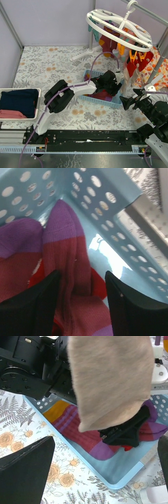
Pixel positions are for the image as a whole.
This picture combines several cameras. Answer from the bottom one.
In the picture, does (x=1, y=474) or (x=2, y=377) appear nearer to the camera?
(x=1, y=474)

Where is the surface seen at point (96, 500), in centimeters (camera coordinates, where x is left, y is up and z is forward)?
(-2.5, -15.2, 34.5)

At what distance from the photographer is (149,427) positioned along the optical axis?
1.269 feet

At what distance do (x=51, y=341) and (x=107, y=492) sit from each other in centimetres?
28.0

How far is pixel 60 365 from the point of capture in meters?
0.228

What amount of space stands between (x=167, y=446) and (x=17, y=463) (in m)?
0.094

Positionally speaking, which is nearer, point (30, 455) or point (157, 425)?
point (30, 455)

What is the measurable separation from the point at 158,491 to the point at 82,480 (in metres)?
0.146

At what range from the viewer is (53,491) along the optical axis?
1.213 feet

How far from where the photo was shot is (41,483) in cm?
12.7

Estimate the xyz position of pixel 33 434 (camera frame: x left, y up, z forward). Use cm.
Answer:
(11.8, -3.3, 45.2)

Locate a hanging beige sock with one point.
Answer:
(109, 368)

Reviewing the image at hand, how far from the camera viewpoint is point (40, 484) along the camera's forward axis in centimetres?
12.5

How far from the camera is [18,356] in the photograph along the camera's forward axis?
0.685 ft

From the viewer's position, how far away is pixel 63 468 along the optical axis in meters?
0.391

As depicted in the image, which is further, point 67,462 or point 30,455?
point 67,462

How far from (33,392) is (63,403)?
23.2 centimetres

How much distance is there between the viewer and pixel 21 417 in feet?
1.599
